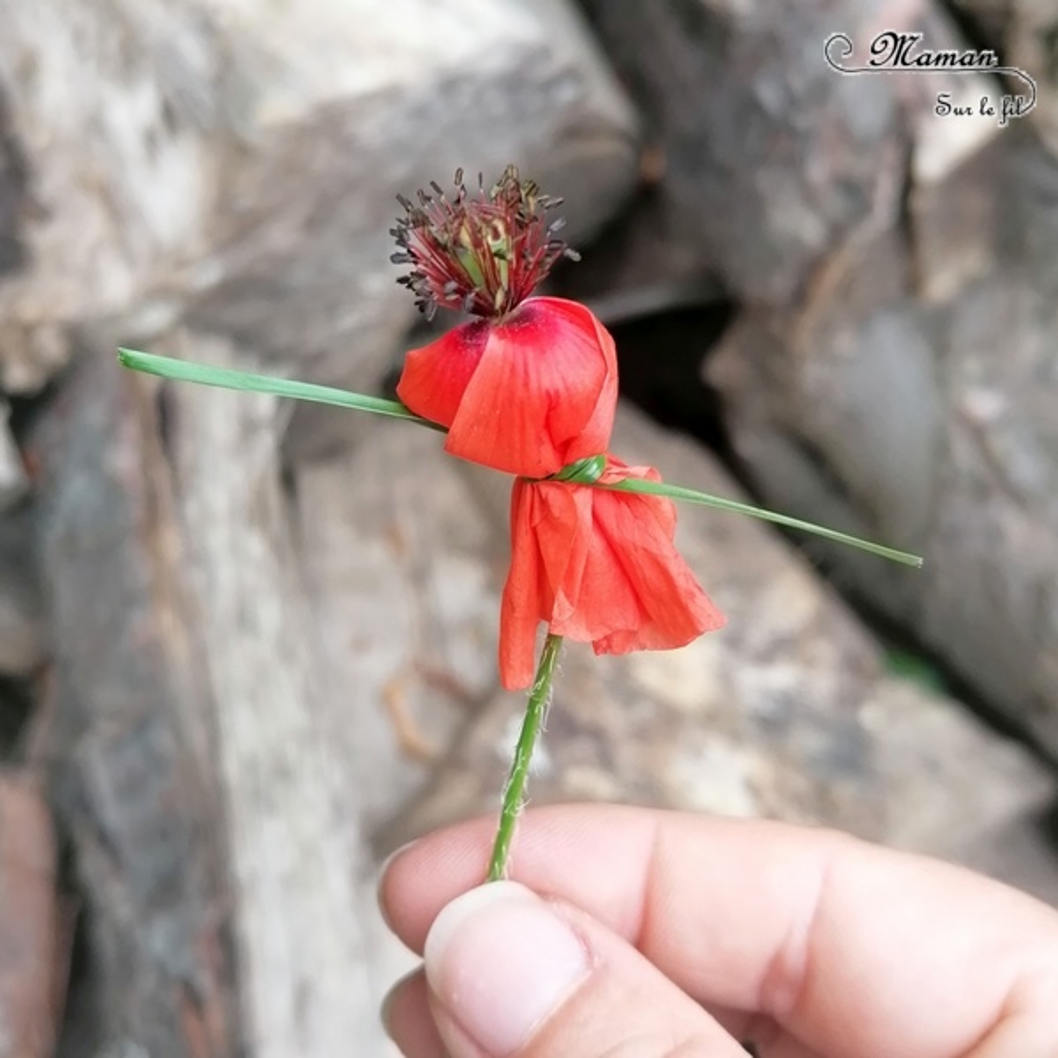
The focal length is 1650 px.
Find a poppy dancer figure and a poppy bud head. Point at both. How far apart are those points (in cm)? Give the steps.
Poppy dancer figure: pixel (547, 441), depth ≈ 15.0 cm
Poppy bud head: pixel (478, 245), depth ≈ 15.1 cm
Difference in the image plane ≈ 1.9 cm
Depth difference = 15.1 - 15.0 = 0.1 cm
Straight-line distance = √(difference in the image plane² + depth difference²) = √(1.9² + 0.1²) = 1.9 cm
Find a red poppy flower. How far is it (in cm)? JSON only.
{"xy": [514, 339], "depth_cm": 15.0}
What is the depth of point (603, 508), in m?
0.156
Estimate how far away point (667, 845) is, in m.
0.219
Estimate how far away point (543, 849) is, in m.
0.217
